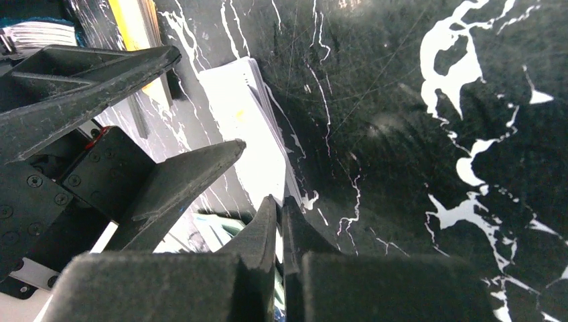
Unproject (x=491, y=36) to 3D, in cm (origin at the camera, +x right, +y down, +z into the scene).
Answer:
(5.1, -3.1, 7.0)

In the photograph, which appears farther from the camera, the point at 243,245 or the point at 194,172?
the point at 194,172

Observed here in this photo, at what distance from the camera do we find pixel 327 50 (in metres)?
0.107

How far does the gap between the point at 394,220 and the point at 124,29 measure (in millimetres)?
234

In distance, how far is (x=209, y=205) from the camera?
322 millimetres

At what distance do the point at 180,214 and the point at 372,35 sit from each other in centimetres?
13.5

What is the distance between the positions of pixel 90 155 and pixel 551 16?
0.202 m

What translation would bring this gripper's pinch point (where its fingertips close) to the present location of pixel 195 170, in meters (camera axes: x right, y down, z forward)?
(-0.051, -0.015, 0.023)

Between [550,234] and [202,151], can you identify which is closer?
[550,234]

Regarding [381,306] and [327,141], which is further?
[327,141]

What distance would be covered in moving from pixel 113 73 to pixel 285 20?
0.277ft

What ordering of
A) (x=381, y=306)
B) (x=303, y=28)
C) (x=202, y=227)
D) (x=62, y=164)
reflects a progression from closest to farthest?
(x=381, y=306)
(x=303, y=28)
(x=62, y=164)
(x=202, y=227)

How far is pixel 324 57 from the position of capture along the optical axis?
110 mm

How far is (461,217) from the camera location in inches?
3.93

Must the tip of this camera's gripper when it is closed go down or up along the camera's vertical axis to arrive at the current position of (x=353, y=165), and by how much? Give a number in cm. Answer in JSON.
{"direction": "up", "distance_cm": 1.8}

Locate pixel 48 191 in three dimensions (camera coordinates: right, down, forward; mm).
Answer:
(-122, 14, 148)

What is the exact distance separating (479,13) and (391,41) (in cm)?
2.4

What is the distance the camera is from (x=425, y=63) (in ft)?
0.277

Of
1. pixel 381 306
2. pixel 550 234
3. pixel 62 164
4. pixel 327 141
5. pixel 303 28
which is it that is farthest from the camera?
pixel 62 164

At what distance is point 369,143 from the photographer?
11.4 cm

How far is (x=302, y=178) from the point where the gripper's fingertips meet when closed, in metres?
0.020

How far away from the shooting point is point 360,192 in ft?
0.434

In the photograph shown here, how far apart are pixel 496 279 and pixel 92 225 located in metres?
0.206

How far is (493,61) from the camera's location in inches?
2.84

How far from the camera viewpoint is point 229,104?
0.163 meters

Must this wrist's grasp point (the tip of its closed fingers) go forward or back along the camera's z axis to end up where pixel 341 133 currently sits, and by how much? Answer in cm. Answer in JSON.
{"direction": "back", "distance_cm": 2.6}

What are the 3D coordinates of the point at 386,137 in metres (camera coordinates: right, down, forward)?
(0.038, -0.010, 0.107)
